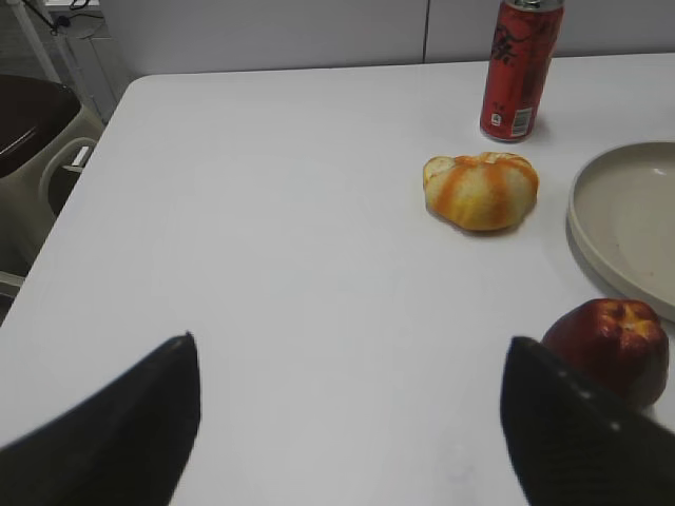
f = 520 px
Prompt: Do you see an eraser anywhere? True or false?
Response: False

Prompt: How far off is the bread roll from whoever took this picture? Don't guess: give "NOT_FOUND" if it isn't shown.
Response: 44.7 cm

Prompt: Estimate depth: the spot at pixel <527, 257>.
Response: 45.6 cm

